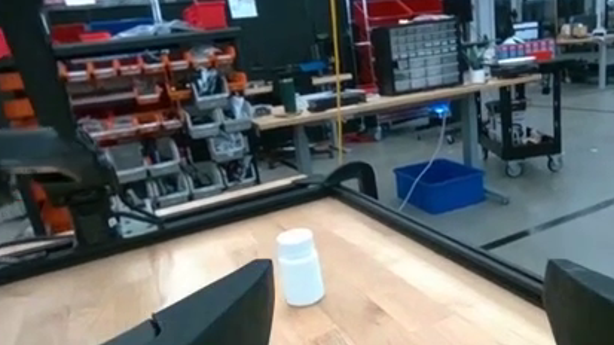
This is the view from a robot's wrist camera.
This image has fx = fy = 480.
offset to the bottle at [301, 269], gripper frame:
Left: 7.0 cm; down: 17.9 cm; forward: 32.2 cm.
